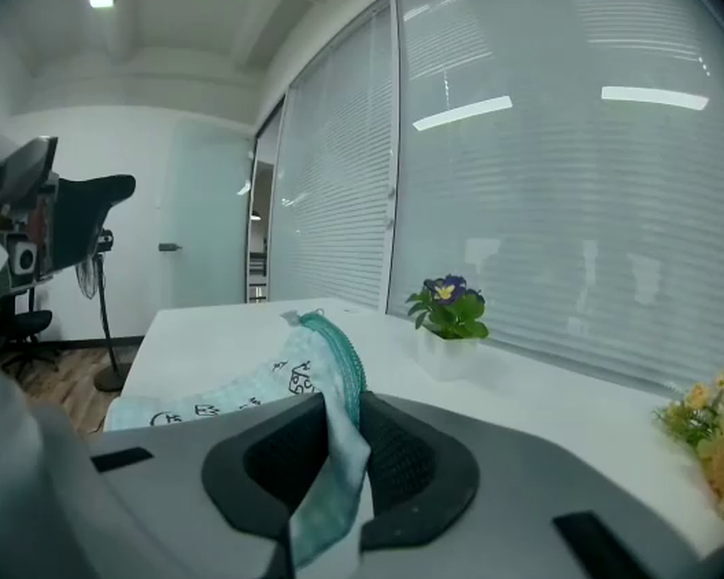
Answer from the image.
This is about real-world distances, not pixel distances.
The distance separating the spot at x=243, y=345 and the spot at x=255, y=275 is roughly eighty-four inches.
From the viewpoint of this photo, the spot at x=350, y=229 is thirty inches away.
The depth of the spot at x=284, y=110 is forty-eight inches.
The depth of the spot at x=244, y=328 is sixteen inches.
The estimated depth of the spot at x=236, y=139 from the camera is sixty-seven inches.
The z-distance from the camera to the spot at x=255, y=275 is eighty-six inches.
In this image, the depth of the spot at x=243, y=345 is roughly thirteen inches.
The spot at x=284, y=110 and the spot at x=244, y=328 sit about sixty-seven inches from each other.
